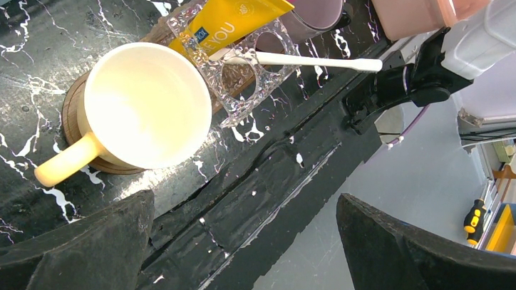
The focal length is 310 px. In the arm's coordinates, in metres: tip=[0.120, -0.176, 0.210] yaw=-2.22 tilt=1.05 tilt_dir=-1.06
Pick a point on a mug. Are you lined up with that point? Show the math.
Mug: at (144, 112)
Where the gripper would land if lowered vertically: (133, 185)
Offset right in the image ≈ -0.024 m (as if seen from straight overhead; perspective puts the point's pixel right of the landing spot)
Offset up in the image ≈ 0.052 m
Image right, in the arm's axes = (cos(yaw), sin(yaw)) = (cos(-2.22), sin(-2.22)) = (-0.605, -0.797)
Image up, in the arm's axes = (-sin(yaw), cos(yaw)) = (0.797, -0.605)
Move = offset right * image right + offset up * image up = -0.024 * (-0.605, -0.797) + 0.052 * (0.797, -0.605) = (0.056, -0.012) m
Goal = tip + move = (0.120, -0.176) + (0.056, -0.012) = (0.176, -0.188) m
Length of the move = sqrt(0.056^2 + (-0.012)^2) = 0.057 m
Lined up (within 0.02 m)? 0.057 >= 0.02, so no
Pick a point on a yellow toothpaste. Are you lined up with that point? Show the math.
Yellow toothpaste: at (240, 8)
Where the gripper would land if lowered vertically: (133, 185)
Offset right in the image ≈ 0.024 m
Offset up in the image ≈ 0.120 m
Image right, in the arm's axes = (cos(yaw), sin(yaw)) = (cos(-2.22), sin(-2.22)) = (-0.605, -0.797)
Image up, in the arm's axes = (-sin(yaw), cos(yaw)) = (0.797, -0.605)
Move = offset right * image right + offset up * image up = 0.024 * (-0.605, -0.797) + 0.120 * (0.797, -0.605) = (0.081, -0.092) m
Goal = tip + move = (0.120, -0.176) + (0.081, -0.092) = (0.201, -0.268) m
Length of the move = sqrt(0.081^2 + (-0.092)^2) = 0.123 m
Lined up (within 0.02 m)? 0.123 >= 0.02, so no
